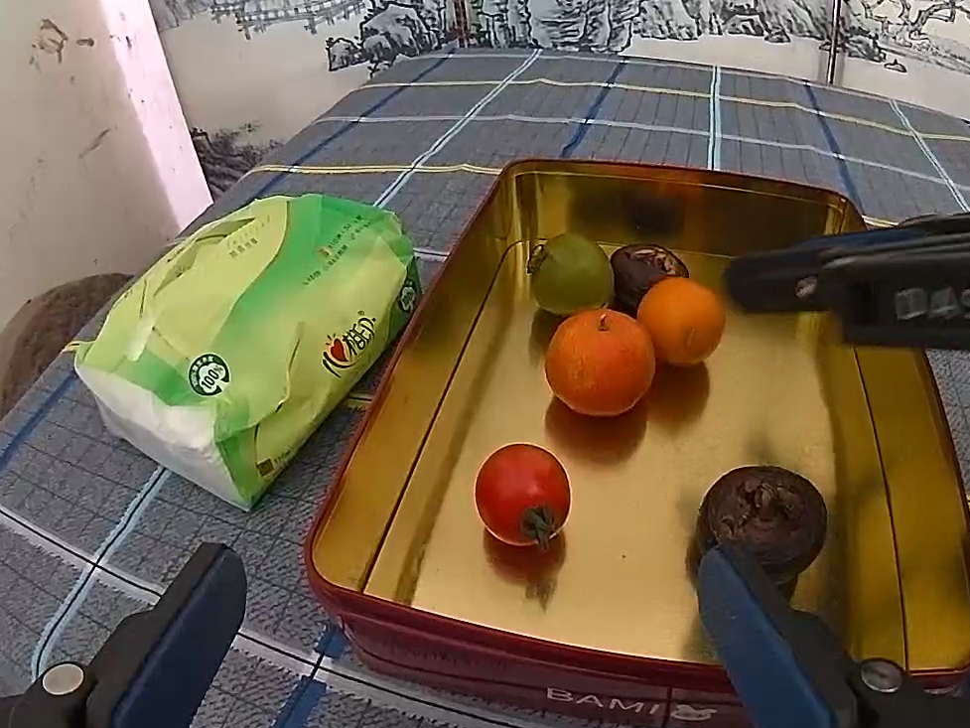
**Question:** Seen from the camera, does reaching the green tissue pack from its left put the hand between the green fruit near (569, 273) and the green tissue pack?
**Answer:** no

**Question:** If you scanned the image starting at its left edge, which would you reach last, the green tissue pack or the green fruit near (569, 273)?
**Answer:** the green fruit

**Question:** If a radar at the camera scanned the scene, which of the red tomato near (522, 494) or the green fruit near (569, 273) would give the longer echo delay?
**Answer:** the green fruit

